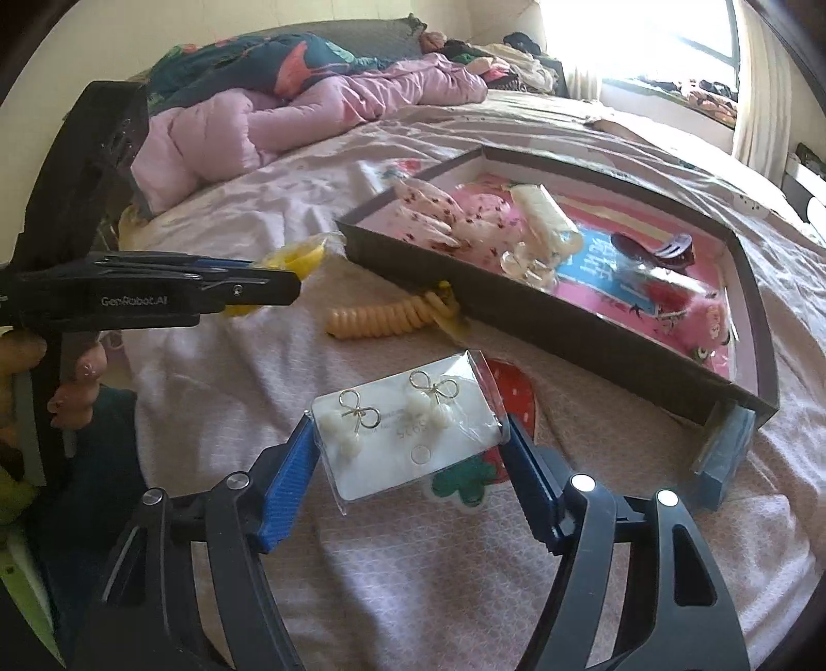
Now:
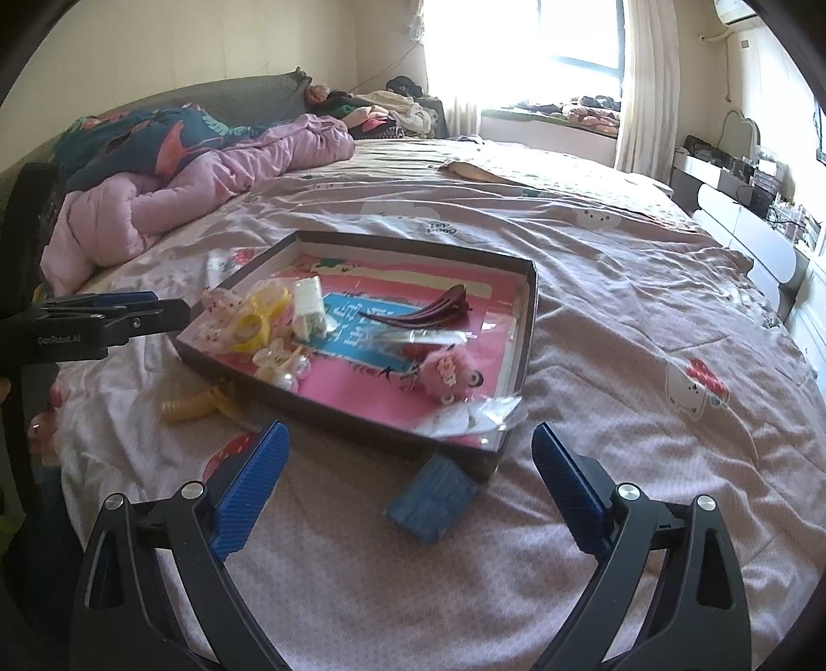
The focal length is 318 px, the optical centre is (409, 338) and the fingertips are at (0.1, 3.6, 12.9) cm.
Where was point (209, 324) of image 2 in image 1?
[411, 214]
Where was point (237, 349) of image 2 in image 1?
[463, 249]
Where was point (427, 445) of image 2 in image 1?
[727, 395]
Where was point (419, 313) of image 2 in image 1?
[656, 253]
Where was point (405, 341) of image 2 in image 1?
[657, 279]
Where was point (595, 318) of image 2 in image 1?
[784, 302]
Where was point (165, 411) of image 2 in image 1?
[338, 321]
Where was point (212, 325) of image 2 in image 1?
[417, 218]
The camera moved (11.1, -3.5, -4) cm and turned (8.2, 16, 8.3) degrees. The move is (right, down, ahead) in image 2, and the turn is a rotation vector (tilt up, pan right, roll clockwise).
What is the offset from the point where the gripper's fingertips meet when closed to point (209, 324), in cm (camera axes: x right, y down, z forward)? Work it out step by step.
Same point in image 1: (411, 214)
Lens distortion: too large to triangulate
Estimated depth ≈ 23.9 cm
Right of the camera ≈ -17.6 cm
Down from the camera ≈ -1.3 cm
From the fingertips = (right, down, depth) - fingertips = (-17.6, -1.3, 23.9) - (0.1, 3.6, 12.9) = (-17.7, -4.9, 11.0) cm
Would closing now pinch that exact spot? no
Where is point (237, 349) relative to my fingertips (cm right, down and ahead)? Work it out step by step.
Same point in image 1: (463, 249)
Lens distortion: too large to triangulate
Estimated depth ≈ 22.7 cm
Right of the camera ≈ -13.8 cm
Down from the camera ≈ 0.8 cm
From the fingertips = (right, down, depth) - fingertips = (-13.8, 0.8, 22.7) - (0.1, 3.6, 12.9) = (-13.9, -2.8, 9.8) cm
Would closing now pinch that exact spot? no
